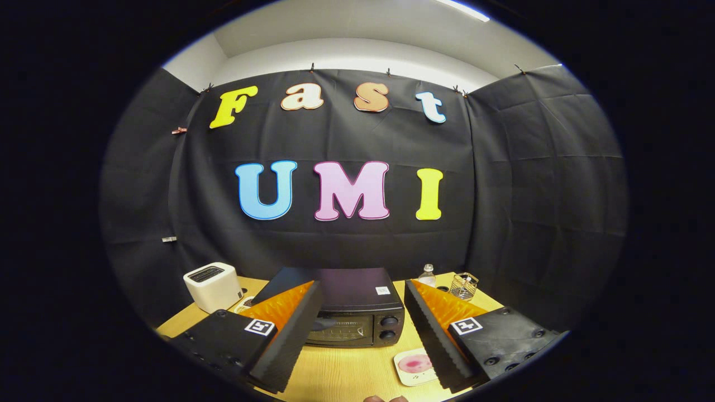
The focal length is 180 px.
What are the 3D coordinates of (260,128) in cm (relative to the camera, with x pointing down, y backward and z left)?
(-46.8, -74.4, 52.7)

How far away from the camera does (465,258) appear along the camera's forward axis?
100.2cm

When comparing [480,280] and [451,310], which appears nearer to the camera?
[451,310]

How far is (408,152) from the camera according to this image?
0.893 metres

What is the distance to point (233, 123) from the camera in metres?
0.705

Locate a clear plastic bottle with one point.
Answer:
(428, 274)

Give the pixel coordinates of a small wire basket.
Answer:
(463, 285)

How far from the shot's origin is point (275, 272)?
797mm

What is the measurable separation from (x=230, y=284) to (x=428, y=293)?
0.681 metres

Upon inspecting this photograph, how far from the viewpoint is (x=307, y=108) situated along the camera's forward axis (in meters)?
0.779

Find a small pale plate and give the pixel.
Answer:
(410, 379)

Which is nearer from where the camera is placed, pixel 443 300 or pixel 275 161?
pixel 443 300

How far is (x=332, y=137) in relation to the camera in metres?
0.818

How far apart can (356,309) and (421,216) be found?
2.320 ft

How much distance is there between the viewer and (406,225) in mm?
904

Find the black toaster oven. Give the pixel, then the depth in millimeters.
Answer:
[349, 313], 307 millimeters

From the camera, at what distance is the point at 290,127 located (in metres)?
0.776

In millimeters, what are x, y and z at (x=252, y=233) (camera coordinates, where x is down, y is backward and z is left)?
(138, -770, 537)

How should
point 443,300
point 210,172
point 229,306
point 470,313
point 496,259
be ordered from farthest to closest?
1. point 496,259
2. point 210,172
3. point 229,306
4. point 443,300
5. point 470,313

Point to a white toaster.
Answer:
(213,285)

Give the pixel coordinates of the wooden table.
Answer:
(334, 372)

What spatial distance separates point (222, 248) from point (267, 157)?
0.594 m

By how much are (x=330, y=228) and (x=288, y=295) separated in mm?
734
